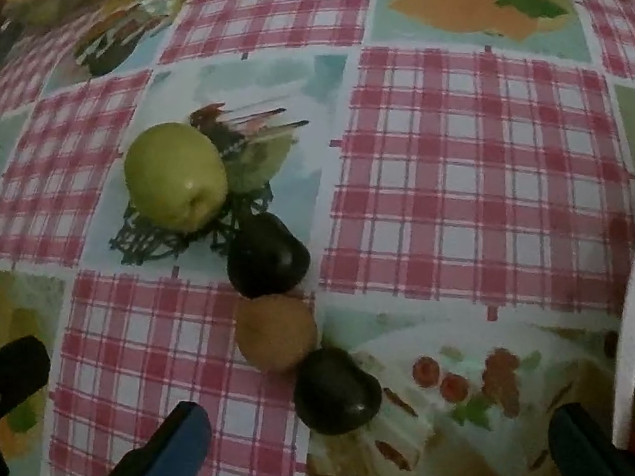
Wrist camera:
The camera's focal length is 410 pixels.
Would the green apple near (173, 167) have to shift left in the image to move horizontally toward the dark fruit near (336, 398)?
no

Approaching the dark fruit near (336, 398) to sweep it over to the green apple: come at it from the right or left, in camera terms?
right

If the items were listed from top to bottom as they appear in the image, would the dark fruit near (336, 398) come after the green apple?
yes

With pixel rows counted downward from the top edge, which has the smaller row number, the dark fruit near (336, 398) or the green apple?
the green apple

